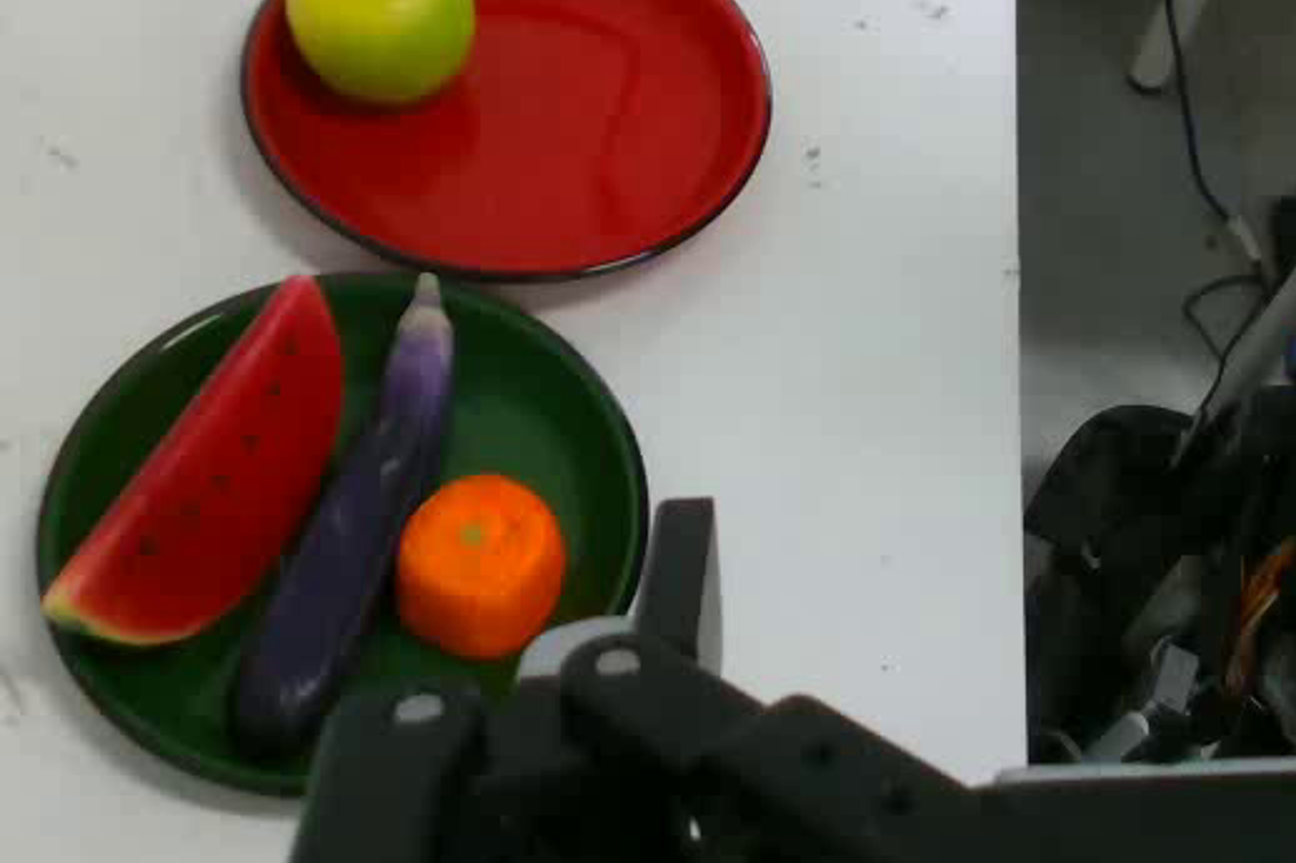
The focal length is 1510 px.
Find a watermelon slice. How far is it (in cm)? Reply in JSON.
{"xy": [203, 519], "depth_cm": 55.0}
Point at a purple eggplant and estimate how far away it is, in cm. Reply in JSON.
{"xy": [296, 661], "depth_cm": 53.7}
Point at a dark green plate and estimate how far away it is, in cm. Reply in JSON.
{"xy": [536, 418], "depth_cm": 64.0}
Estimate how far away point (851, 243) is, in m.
0.744
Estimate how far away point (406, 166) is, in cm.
71.6
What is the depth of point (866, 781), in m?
0.109
